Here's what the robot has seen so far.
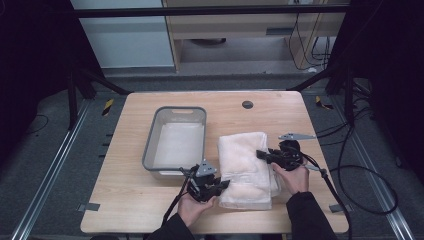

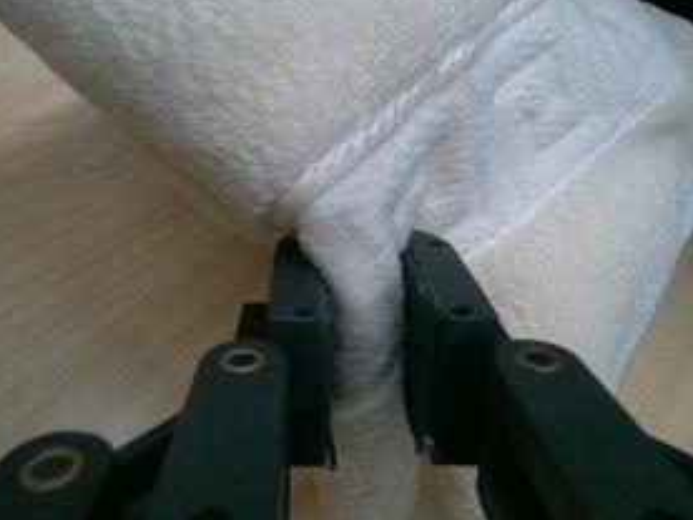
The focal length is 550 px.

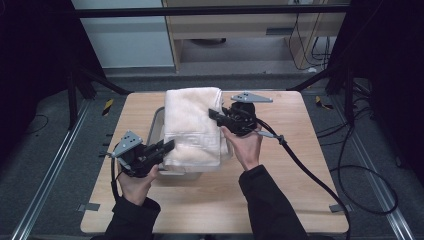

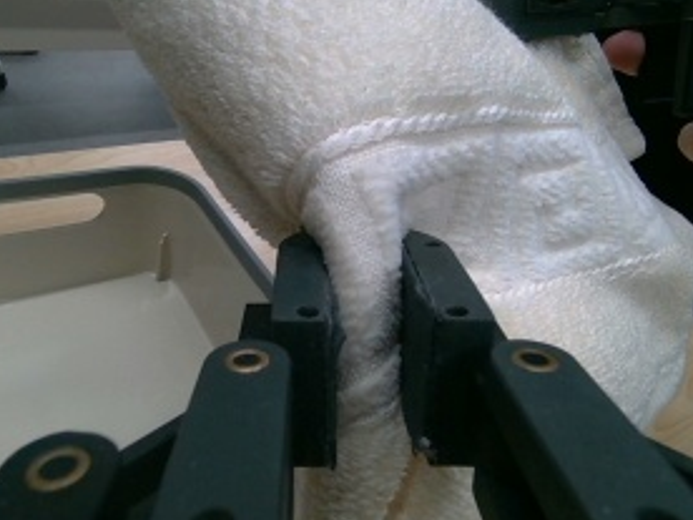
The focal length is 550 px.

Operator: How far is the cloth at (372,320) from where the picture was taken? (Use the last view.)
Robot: Depth: 9.2 centimetres.
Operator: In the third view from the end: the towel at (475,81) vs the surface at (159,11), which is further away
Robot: The towel at (475,81) is further away.
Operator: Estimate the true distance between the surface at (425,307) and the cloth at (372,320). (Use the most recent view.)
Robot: Estimated: 1.3 centimetres.
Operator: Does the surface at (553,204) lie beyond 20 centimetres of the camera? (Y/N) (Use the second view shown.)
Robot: N
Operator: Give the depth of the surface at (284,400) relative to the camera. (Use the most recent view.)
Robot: 6.3 centimetres or so.
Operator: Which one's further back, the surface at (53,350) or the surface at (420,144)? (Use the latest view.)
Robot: The surface at (53,350) is more distant.
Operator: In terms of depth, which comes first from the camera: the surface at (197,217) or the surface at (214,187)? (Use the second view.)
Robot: It's the surface at (214,187).
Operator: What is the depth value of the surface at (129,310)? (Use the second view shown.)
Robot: Looks like 15.6 centimetres.
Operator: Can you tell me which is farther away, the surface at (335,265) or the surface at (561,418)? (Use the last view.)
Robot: The farther one is the surface at (335,265).
